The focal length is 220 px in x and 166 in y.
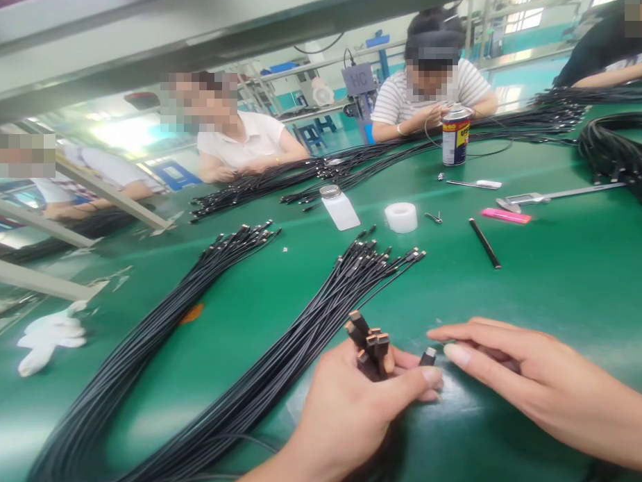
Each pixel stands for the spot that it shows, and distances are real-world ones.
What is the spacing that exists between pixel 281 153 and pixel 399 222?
0.933m

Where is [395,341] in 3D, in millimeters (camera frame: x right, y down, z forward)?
(97, 175, 276)

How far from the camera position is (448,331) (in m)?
0.183

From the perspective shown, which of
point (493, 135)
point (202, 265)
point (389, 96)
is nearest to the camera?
point (202, 265)

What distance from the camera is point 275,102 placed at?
123.41 inches

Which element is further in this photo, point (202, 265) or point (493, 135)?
point (493, 135)

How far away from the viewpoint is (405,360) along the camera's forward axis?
193 mm

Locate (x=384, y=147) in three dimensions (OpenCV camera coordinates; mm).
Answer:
(256, -497, 848)

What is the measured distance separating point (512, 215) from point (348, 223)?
0.334 m

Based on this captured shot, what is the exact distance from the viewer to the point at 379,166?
0.729 metres

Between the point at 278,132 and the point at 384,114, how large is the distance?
498 mm

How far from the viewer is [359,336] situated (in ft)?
0.589

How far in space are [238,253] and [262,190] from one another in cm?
41.5

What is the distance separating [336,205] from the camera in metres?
0.469

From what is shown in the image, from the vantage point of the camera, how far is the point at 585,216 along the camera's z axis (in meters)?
0.300

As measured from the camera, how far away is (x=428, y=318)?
0.916 ft

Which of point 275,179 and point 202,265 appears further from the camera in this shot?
point 275,179

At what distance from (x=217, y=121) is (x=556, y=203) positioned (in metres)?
1.143

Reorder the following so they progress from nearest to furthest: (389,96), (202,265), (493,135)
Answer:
(202,265), (493,135), (389,96)

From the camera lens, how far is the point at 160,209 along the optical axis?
1118 mm

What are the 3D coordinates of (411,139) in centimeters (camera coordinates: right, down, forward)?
(37.8, -56.8, 85.9)

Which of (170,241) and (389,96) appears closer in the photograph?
(170,241)

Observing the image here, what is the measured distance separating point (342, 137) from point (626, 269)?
586.8cm
